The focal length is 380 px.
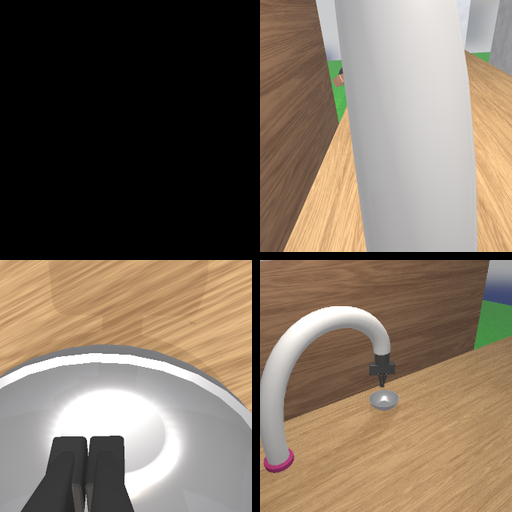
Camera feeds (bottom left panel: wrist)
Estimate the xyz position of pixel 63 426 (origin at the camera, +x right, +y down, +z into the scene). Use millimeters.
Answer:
(-29, 19, 176)

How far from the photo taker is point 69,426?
0.578ft

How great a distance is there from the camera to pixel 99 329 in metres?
0.154

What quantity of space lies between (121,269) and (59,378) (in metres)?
0.050

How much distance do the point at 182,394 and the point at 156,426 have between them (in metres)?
0.023

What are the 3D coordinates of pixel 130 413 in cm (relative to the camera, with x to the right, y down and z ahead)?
(0.2, 1.2, 17.1)

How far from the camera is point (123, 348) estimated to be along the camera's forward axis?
0.120 meters

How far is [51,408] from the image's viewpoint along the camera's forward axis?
0.170m

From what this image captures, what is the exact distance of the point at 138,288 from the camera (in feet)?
0.474

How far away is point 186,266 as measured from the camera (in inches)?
5.50

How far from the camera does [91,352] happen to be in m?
0.115

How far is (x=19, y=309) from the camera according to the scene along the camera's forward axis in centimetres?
15.0

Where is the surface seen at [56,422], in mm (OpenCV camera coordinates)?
(-32, 17, 175)

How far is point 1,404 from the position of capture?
151mm

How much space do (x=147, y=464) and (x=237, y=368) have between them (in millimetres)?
63
